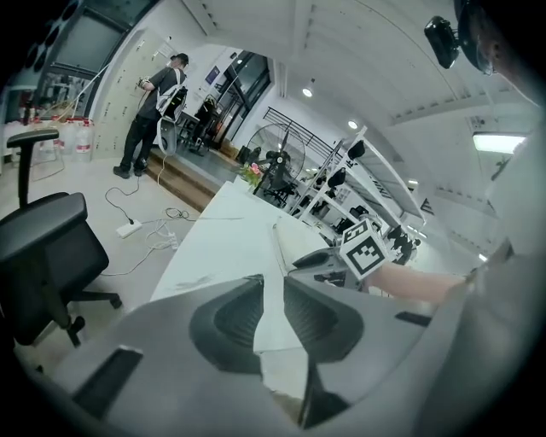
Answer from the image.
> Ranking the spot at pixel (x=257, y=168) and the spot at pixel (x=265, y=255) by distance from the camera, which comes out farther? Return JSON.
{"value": "spot at pixel (x=257, y=168)"}
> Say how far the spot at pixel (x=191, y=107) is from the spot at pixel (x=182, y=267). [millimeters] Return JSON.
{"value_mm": 3809}
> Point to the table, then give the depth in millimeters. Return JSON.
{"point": [222, 239], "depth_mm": 278}
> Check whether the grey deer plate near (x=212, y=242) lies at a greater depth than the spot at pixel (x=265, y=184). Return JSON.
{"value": null}
